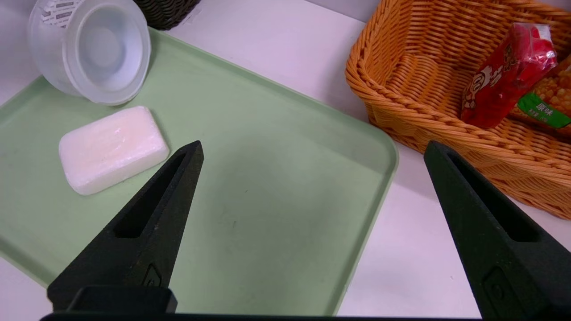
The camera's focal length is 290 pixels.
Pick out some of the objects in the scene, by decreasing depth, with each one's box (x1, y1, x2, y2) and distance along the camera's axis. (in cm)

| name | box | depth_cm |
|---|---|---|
| brown wicker basket | [346, 0, 571, 219] | 34.1 |
| green tray | [0, 30, 398, 315] | 27.8 |
| clear plastic container | [28, 0, 151, 105] | 27.5 |
| orange snack bag | [510, 56, 571, 134] | 27.3 |
| white soap bar | [59, 106, 169, 195] | 25.4 |
| red snack package | [461, 23, 557, 128] | 23.2 |

